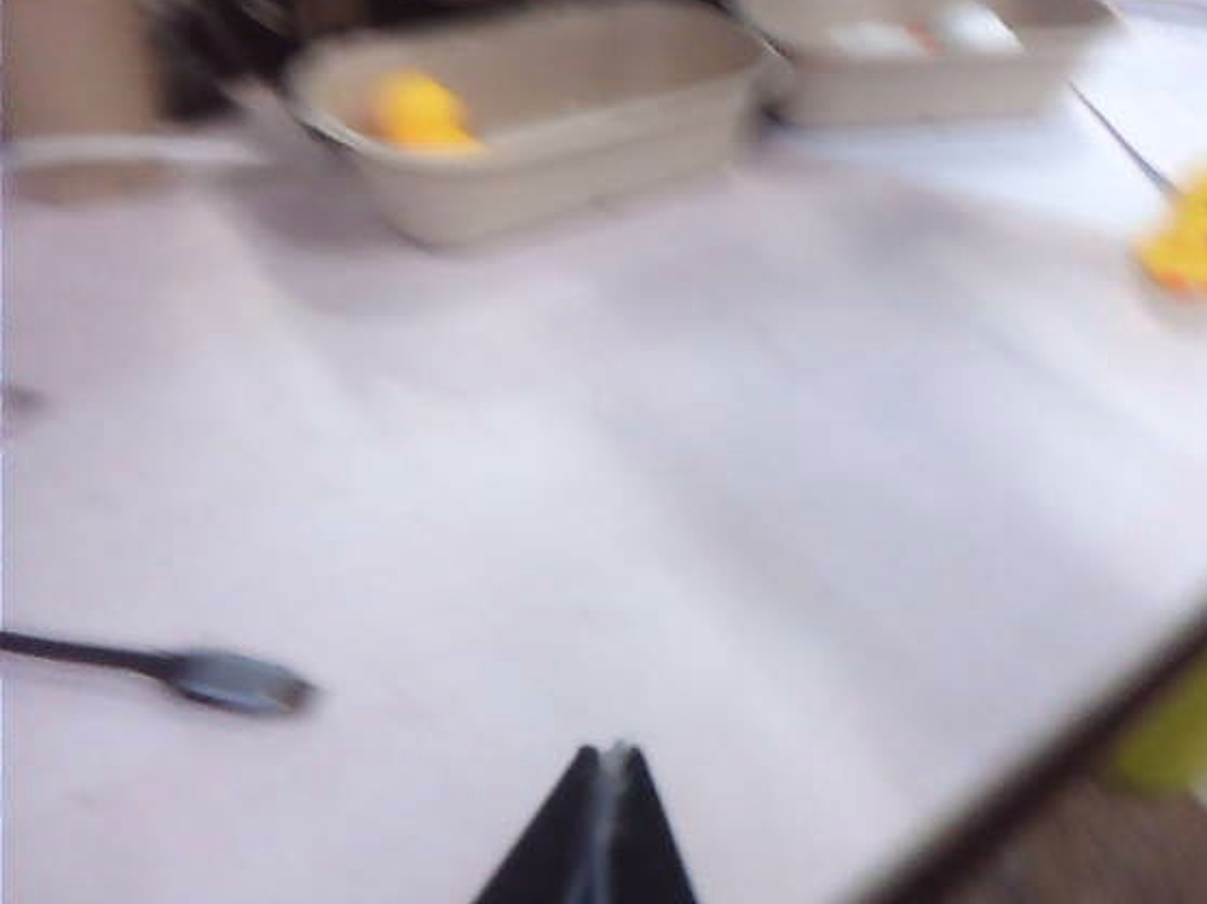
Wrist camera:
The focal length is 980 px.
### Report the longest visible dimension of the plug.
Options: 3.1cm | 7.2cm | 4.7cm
3.1cm

